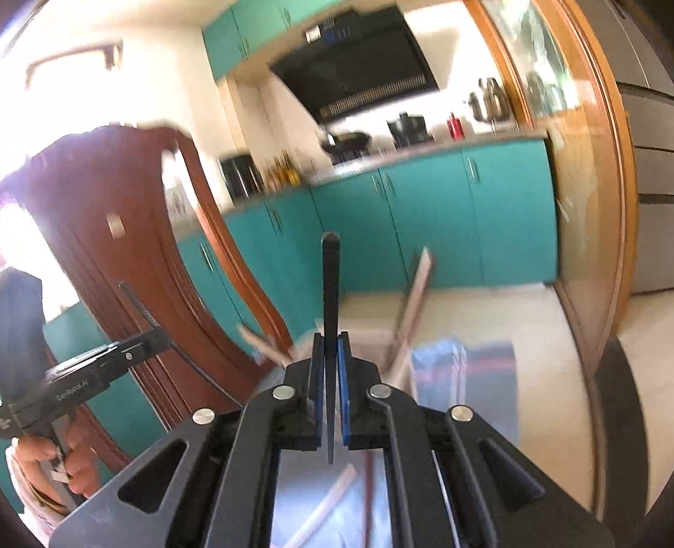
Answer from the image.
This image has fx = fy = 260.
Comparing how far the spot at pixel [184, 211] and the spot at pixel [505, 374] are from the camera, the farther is the spot at pixel [184, 211].
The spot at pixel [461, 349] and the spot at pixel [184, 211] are 100.9 cm apart.
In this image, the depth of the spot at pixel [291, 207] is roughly 130.5 cm.
